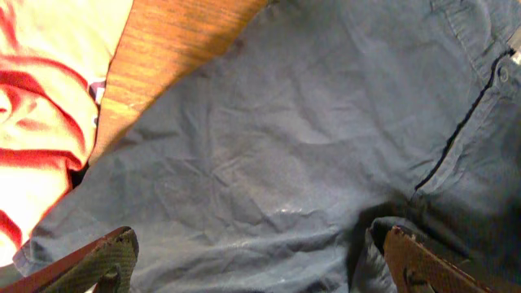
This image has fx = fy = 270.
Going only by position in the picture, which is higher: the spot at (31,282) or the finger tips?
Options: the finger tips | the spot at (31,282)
the finger tips
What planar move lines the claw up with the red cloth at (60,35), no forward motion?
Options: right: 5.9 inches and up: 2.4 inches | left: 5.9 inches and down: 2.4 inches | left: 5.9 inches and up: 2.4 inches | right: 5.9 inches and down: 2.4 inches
left: 5.9 inches and up: 2.4 inches
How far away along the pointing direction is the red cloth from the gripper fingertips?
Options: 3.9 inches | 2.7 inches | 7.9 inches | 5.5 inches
5.5 inches
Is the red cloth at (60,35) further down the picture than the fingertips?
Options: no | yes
no
